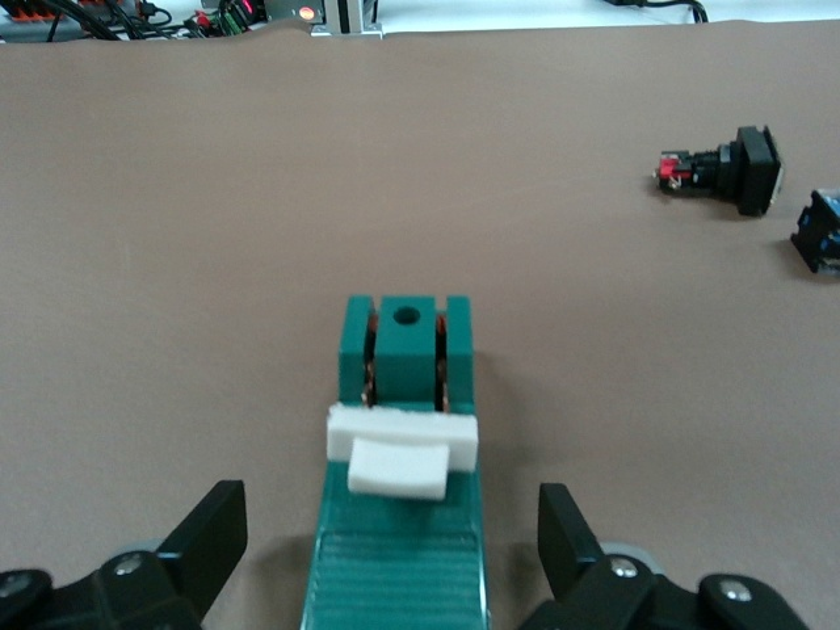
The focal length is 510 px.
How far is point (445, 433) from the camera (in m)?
0.126
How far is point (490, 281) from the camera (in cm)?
25.4
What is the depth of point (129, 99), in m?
0.446
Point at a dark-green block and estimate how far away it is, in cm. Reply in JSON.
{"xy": [403, 353], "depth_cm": 15.2}
